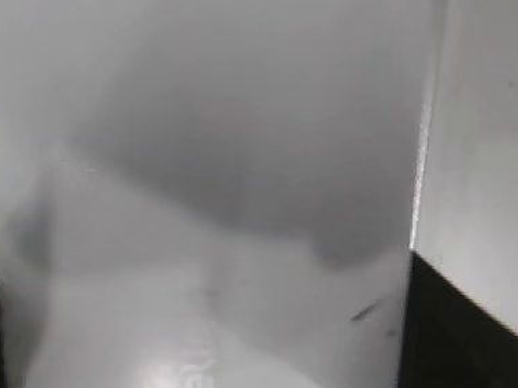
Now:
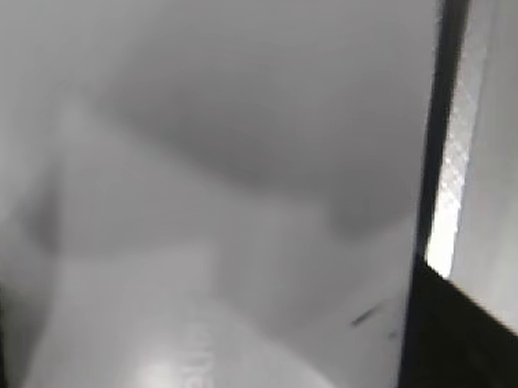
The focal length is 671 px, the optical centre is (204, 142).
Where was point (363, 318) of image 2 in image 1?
moved
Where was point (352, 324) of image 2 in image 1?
moved
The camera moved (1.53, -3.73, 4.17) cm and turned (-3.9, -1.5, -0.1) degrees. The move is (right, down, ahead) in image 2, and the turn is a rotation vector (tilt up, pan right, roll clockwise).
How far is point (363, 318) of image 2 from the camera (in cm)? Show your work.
In image 1: it moved, so can't triangulate
Depth ~ 9.9 cm
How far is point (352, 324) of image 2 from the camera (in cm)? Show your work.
In image 1: it moved, so can't triangulate
Depth ~ 9.9 cm
